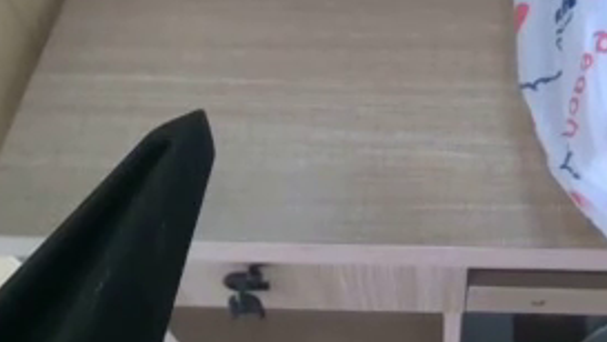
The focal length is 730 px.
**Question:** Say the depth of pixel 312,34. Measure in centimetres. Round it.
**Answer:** 54 cm

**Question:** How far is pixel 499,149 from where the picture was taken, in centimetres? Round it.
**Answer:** 47 cm

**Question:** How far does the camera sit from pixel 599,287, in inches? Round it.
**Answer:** 20 in

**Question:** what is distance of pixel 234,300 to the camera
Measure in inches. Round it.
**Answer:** 20 in

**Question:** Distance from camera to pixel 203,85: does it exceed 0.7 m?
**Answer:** No

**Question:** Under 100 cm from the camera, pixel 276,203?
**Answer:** Yes

